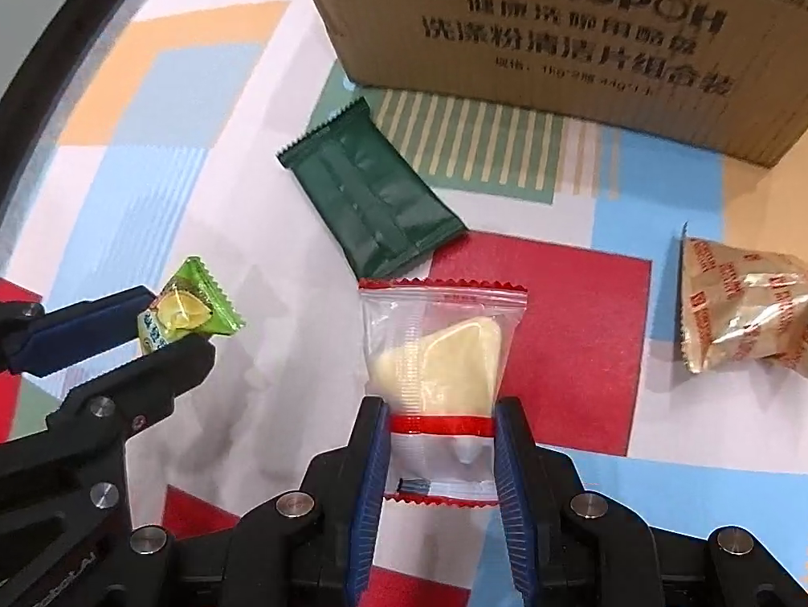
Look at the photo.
Input: Which horizontal direction does the dark green packet at pixel (381, 212) take toward the foil snack packet at pixel (743, 302) in this image, right or left?
1) right
2) left
Output: 1)
Input: Can you confirm whether the dark green packet at pixel (381, 212) is narrower than 0.07 meters?
1) No
2) Yes
Output: 2)
